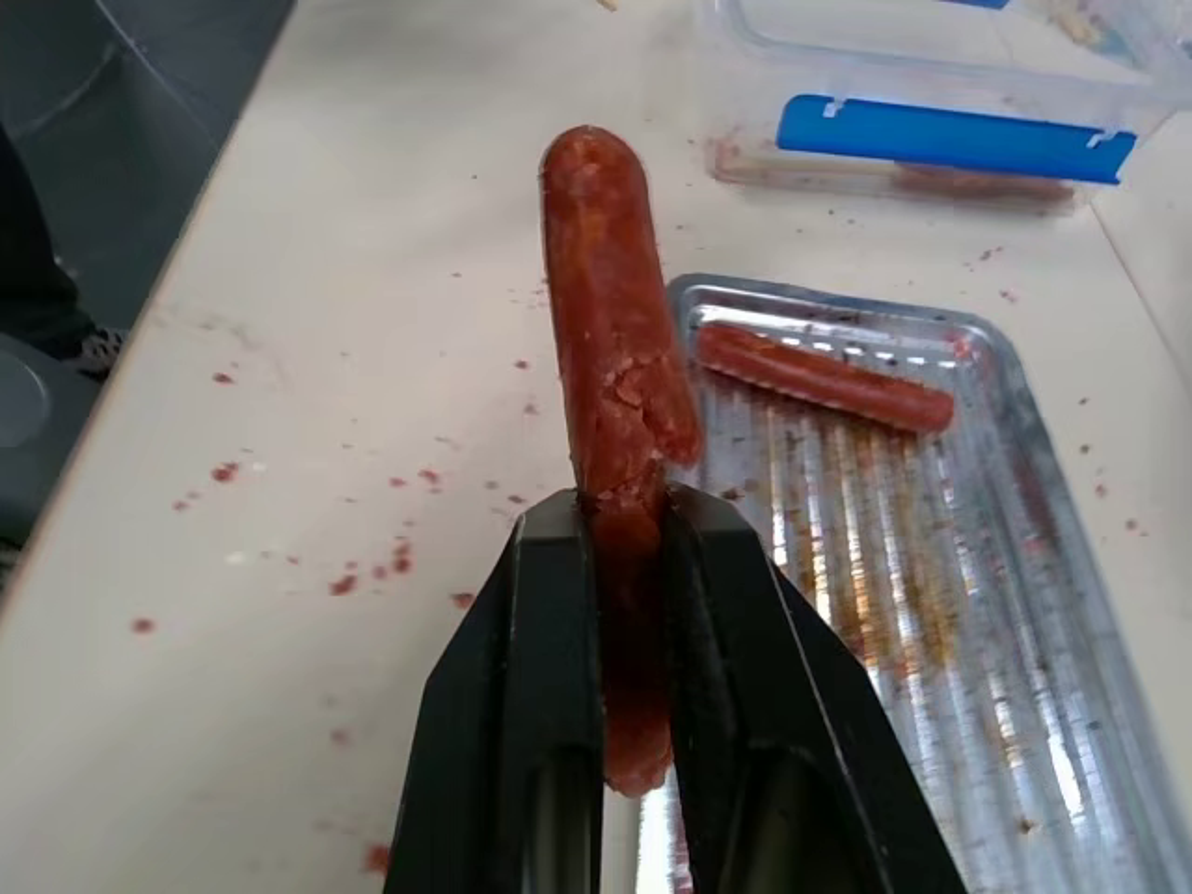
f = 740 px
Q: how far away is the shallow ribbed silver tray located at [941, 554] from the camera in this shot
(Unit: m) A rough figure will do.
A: roughly 0.24 metres
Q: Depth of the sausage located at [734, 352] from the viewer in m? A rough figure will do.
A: roughly 0.26 metres
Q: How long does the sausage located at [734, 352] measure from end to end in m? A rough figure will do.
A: roughly 0.09 metres
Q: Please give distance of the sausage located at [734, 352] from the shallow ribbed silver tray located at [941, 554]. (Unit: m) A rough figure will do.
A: roughly 0.10 metres
